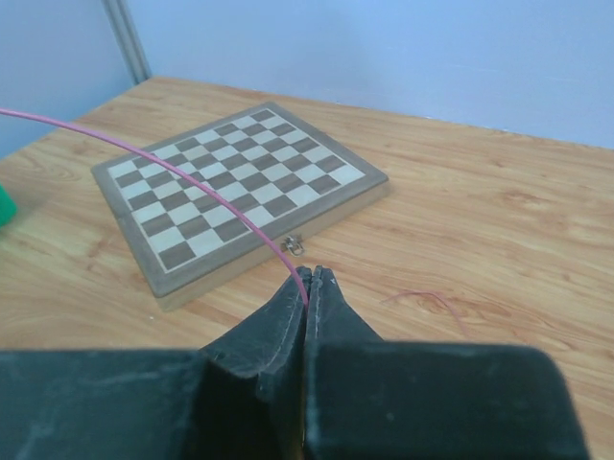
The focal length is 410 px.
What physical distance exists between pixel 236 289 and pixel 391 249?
16.6cm

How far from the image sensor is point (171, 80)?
33.07 inches

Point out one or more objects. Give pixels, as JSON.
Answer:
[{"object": "thin pink cable", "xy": [228, 205]}]

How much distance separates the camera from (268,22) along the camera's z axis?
2.190 ft

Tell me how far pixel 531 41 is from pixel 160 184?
498 mm

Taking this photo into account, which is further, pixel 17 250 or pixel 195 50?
pixel 195 50

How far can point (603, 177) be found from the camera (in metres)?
0.483

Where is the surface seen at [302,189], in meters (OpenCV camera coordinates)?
(-0.004, -0.048, 0.485)

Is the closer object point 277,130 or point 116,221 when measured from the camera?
point 116,221

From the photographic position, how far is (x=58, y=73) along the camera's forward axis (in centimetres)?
74.0

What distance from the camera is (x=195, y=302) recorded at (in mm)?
409

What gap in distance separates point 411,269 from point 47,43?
72.2 cm

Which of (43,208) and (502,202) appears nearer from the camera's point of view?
(502,202)

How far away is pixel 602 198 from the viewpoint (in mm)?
455

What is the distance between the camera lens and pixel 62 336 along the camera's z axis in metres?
0.395

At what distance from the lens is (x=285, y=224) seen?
44.2cm

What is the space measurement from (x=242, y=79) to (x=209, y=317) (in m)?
0.523

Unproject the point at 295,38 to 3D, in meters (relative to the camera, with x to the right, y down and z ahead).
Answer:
(-0.017, -0.308, 0.660)
